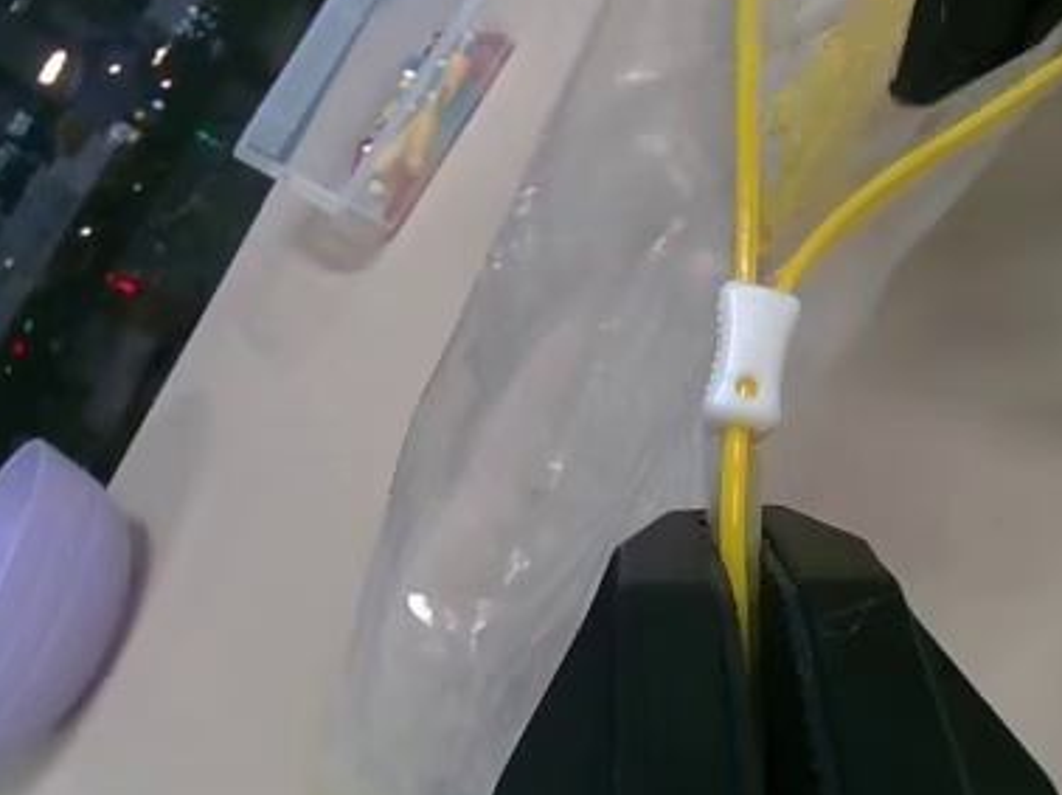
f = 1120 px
Between the purple bowl at [18, 619] and the small white slider at [762, 316], how far is it?

That's roughly 0.392 m.

Estimate how far from the lens the purple bowl at [18, 619] is.

I'd estimate 0.402 m.

Estimate the physical length of the small white slider at [762, 316] from the picture.

Looks like 0.012 m.

